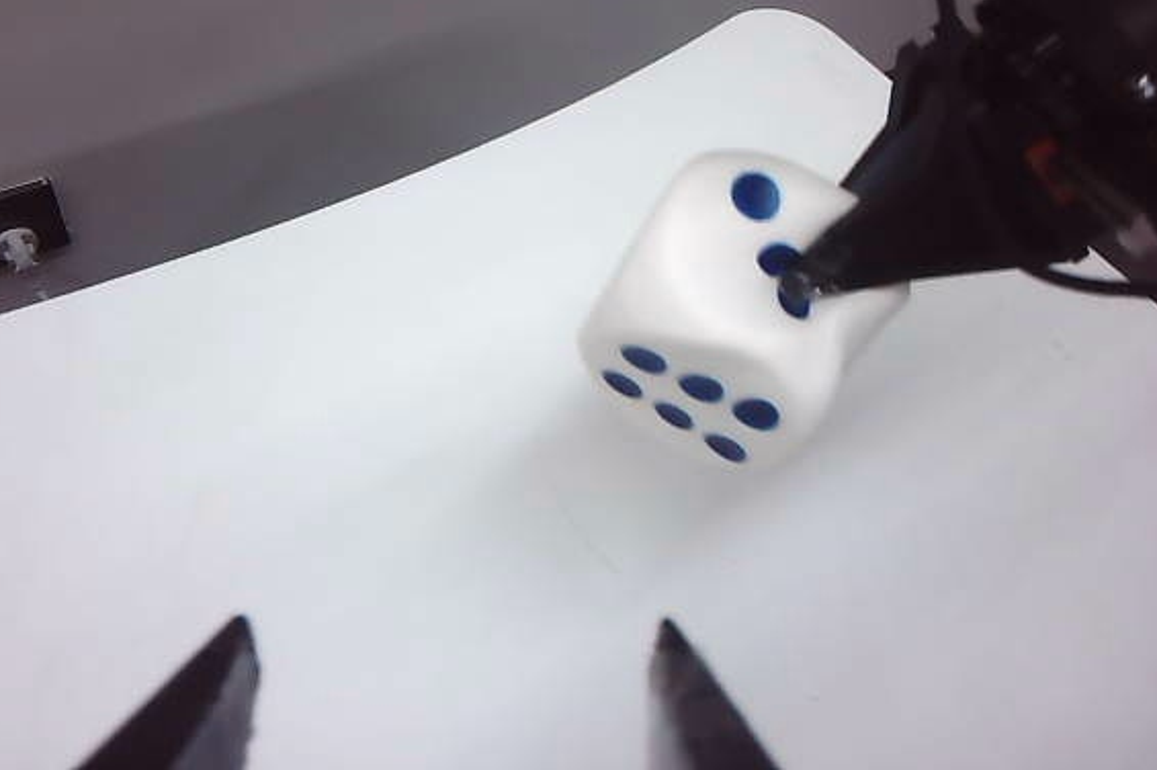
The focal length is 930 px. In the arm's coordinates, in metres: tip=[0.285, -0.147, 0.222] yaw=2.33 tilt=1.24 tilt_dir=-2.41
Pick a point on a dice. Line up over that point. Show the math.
Dice: at (719, 328)
Where the gripper would land: below the image
Gap right in the image ~ 0.071 m
Gap up in the image ~ 0.137 m
Image right, in the arm's axes = (cos(yaw), sin(yaw)) = (cos(2.33), sin(2.33)) = (-0.688, 0.725)
Image up, in the arm's axes = (-sin(yaw), cos(yaw)) = (-0.725, -0.688)
Move = gap right * image right + gap up * image up = 0.071 * (-0.688, 0.725) + 0.137 * (-0.725, -0.688) = (-0.148, -0.043) m
Goal = tip + move = (0.285, -0.147) + (-0.148, -0.043) = (0.137, -0.190) m
Length of the move = sqrt((-0.148)**2 + (-0.043)**2) = 0.154 m
Lined up already (within 0.02 m)? 0.154 >= 0.02, so no
